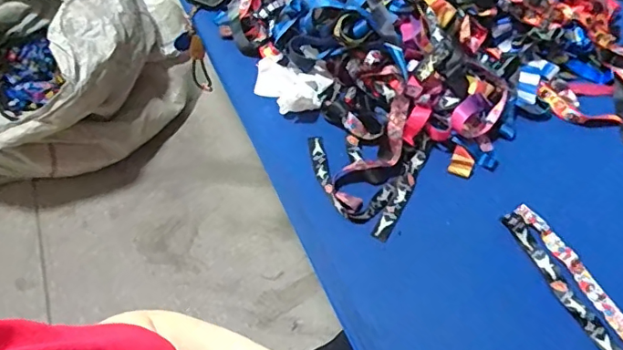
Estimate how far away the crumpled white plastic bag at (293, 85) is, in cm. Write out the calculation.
Opposite edges: (255, 82), (332, 82)
Physical size: about 10.6 cm
Size in the image = 332 - 255 = 77 px
Focal length: about 520 px
Distance from the camera = focal length * physical size / size in the image = 520 * 10.6 / 77 = 71.6 cm
